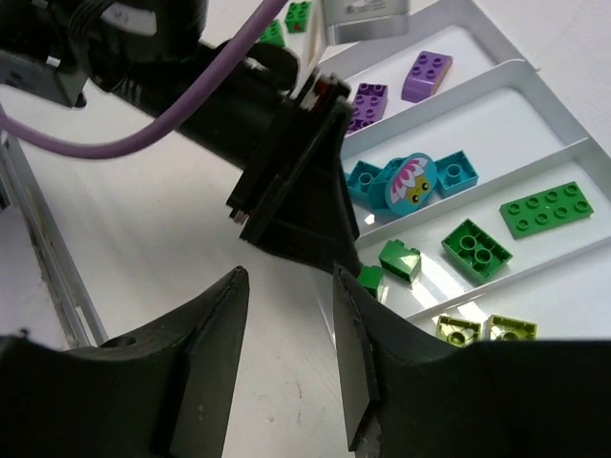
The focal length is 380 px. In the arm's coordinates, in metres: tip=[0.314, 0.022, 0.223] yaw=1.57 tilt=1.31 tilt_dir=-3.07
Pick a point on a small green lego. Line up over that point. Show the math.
Small green lego: pixel (402, 261)
Going straight down, the gripper lands at: (359, 343)
Error right in the image: about 0.044 m
Error up in the image: about 0.062 m
Image right, in the arm's axes = (cos(yaw), sin(yaw)) = (cos(1.57), sin(1.57)) = (0.001, 1.000)
Image up, in the arm's axes = (-sin(yaw), cos(yaw)) = (-1.000, 0.001)
Move = error right * image right + error up * image up = 0.044 * (0.001, 1.000) + 0.062 * (-1.000, 0.001) = (-0.062, 0.044) m
Target = tip + move = (0.314, 0.022) + (-0.062, 0.044) = (0.252, 0.066) m
Length of the move = sqrt((-0.062)^2 + 0.044^2) = 0.076 m
Lined up to begin with (within 0.02 m)? 0.076 >= 0.02, so no
